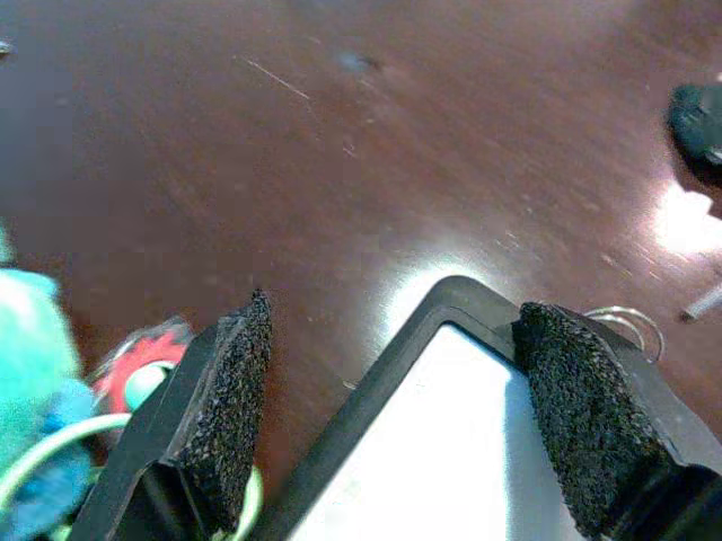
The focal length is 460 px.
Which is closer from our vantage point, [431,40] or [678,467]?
[678,467]

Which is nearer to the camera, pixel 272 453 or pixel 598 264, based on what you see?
pixel 272 453

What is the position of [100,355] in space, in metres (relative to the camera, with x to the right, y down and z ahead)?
(-0.062, 0.021, 0.106)

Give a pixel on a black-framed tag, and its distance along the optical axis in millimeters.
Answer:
[451, 452], 100 millimeters

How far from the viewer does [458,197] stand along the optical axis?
0.460ft

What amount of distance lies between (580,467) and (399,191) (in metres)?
0.089

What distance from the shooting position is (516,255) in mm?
130

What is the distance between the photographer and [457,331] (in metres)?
0.115

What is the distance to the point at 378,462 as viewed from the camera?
0.097 metres

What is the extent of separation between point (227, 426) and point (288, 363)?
0.036m

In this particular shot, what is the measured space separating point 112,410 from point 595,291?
12.4 centimetres

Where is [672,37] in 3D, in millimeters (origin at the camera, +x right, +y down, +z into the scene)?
(125, -92, 182)

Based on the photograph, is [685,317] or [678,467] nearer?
[678,467]

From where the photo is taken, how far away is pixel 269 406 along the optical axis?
10.4 cm

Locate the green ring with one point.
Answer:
[68,475]

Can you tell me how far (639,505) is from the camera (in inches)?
2.68

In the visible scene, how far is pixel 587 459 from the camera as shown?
0.078 m

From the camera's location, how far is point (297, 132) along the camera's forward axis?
0.498 ft

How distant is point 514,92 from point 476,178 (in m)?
0.045
